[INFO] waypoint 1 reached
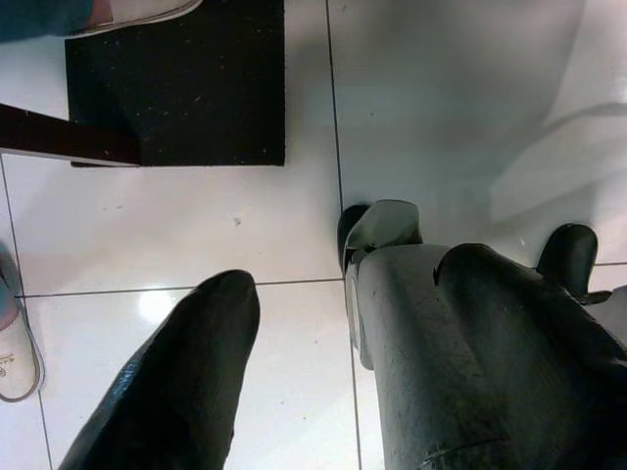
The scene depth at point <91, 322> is 634 millimeters.
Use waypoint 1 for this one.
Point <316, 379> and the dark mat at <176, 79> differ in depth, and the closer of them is the dark mat at <176, 79>.
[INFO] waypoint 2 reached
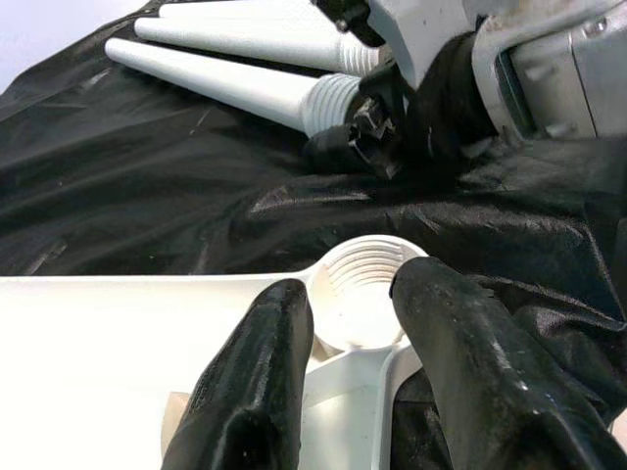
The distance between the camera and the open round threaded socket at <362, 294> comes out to 189 millimeters.
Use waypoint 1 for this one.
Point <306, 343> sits 623 millimeters from the camera.
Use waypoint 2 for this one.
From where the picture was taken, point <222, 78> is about 335 millimeters away.
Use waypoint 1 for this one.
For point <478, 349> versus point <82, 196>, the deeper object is point <82, 196>.
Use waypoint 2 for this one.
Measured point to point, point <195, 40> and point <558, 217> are 423 millimeters apart.
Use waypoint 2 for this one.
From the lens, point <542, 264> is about 176 millimeters away.
